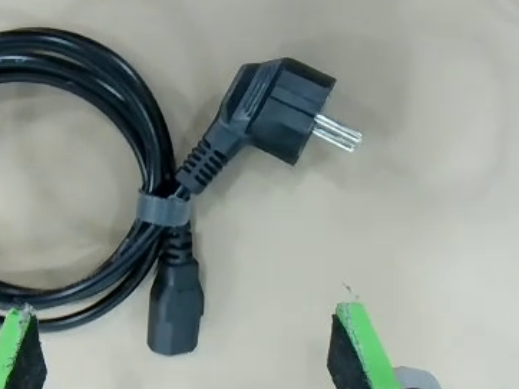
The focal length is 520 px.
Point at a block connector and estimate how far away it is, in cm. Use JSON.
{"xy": [171, 317], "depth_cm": 21.3}
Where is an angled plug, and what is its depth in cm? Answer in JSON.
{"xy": [290, 111], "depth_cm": 18.2}
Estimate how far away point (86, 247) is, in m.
0.22
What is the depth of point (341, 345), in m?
0.13
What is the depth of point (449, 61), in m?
0.21
